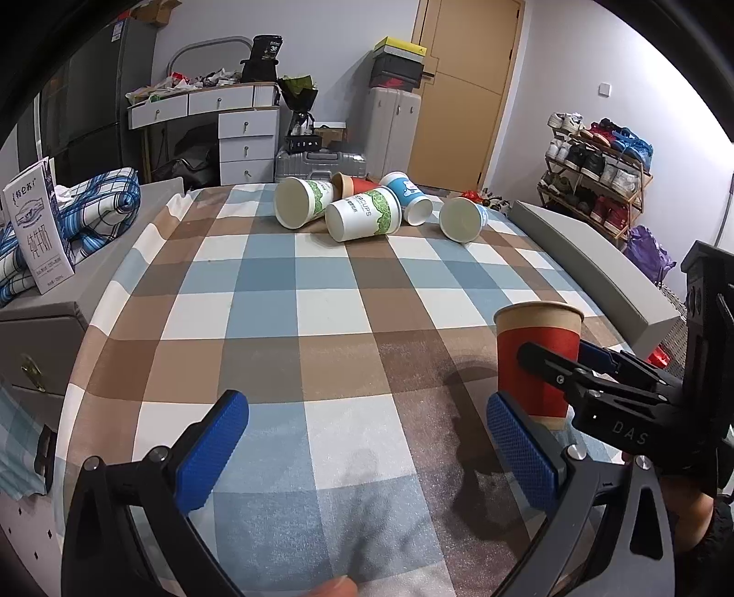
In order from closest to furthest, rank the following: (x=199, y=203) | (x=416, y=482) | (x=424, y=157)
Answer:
(x=416, y=482), (x=199, y=203), (x=424, y=157)

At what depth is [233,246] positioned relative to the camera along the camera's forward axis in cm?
31.8

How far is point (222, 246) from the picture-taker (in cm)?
31.5

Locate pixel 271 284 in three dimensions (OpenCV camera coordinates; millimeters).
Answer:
(-97, -30, 274)

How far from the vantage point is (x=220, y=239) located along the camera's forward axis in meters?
0.327

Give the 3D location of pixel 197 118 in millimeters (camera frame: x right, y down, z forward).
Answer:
(-1160, -1334, 1312)

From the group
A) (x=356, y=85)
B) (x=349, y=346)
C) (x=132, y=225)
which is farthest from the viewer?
(x=356, y=85)

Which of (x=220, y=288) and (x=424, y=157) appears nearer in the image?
(x=220, y=288)

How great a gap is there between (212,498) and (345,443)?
0.094 metres

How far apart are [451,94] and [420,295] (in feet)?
7.305

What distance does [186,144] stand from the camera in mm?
1383

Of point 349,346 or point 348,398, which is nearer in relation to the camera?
point 348,398

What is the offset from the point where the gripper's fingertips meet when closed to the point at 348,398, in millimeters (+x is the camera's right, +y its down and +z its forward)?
(-13, 25, 63)

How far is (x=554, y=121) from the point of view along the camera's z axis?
1115 millimetres

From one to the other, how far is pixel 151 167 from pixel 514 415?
2.250 m

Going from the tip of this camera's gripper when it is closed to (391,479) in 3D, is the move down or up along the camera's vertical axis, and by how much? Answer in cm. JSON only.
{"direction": "down", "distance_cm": 6.7}

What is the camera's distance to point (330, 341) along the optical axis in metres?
0.231

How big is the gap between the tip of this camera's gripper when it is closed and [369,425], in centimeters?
6.4

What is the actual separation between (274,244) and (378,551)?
0.332 metres

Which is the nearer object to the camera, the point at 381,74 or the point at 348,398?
the point at 348,398

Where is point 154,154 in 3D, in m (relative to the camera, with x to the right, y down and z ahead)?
(-1.493, -1.121, 1.312)

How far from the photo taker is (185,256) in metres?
0.289

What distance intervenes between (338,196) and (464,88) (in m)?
2.165

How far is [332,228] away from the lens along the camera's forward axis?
0.348 meters

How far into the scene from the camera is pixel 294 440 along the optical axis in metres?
0.163

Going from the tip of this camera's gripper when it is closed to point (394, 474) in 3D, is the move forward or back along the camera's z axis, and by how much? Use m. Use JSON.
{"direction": "forward", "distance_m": 0.026}

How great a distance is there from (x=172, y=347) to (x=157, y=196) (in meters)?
0.301
